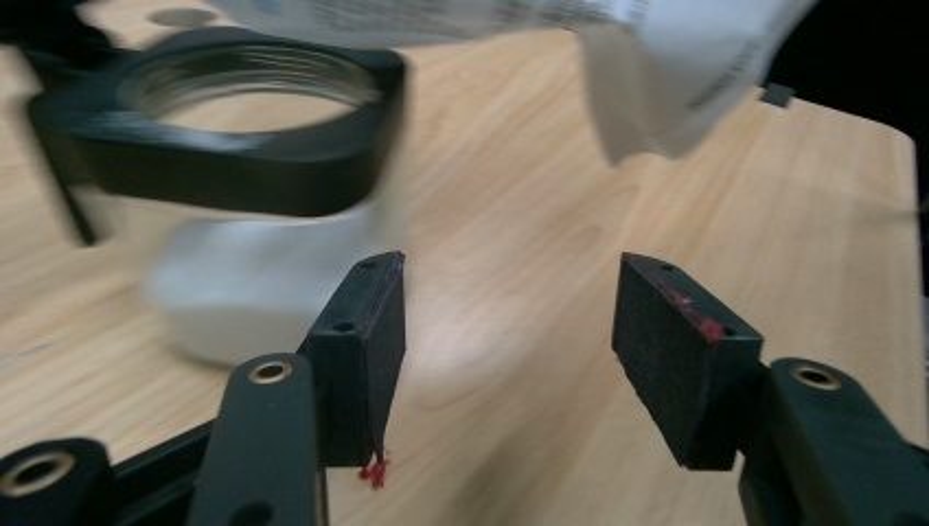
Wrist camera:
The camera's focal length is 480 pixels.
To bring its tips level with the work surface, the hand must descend 5.3 cm.
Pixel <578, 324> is 0.0 cm above the work surface.
